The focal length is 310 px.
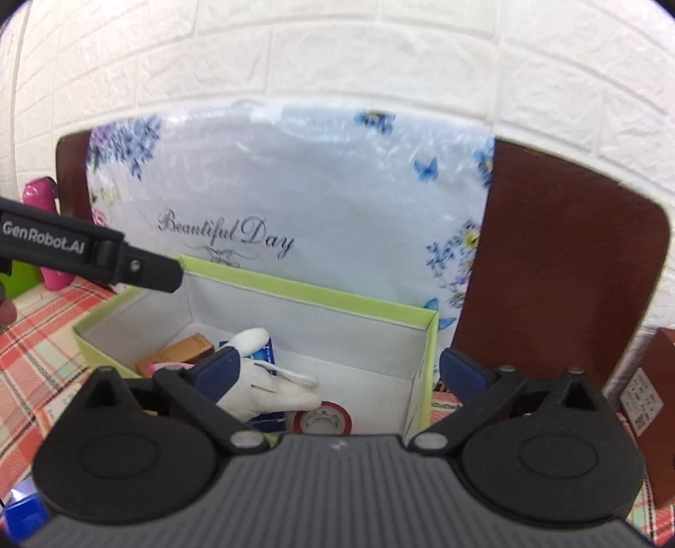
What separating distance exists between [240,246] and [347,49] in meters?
0.209

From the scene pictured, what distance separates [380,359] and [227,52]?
0.344m

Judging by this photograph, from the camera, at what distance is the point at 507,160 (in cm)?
20.2

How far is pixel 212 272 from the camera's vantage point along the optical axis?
0.314 meters

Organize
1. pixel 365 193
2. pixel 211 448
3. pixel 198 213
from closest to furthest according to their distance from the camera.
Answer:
pixel 211 448 → pixel 365 193 → pixel 198 213

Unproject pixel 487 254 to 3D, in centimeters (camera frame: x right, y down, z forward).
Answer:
(12.1, -1.5, 23.5)

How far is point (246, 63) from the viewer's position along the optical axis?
0.800 feet

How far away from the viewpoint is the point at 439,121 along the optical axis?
0.214 meters

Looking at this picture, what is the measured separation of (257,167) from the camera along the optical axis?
0.258m

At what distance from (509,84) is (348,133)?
0.471 ft

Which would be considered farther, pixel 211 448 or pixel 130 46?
pixel 130 46

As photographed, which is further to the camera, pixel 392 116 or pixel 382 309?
pixel 382 309

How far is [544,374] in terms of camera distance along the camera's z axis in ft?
0.849

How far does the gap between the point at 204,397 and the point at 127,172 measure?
35.1 cm

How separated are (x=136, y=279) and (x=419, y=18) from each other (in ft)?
0.909

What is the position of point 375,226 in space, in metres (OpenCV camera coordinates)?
(0.030, -0.038, 0.251)

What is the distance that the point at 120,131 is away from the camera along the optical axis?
0.286m

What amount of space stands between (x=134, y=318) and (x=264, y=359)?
139 mm

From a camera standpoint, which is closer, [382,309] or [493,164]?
[493,164]

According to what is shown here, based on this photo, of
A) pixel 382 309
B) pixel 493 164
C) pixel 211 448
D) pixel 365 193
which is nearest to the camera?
pixel 211 448

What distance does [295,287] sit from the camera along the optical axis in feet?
0.945

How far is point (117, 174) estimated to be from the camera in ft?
1.005

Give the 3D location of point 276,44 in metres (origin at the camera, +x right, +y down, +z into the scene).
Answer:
(-0.056, -0.210, 0.229)
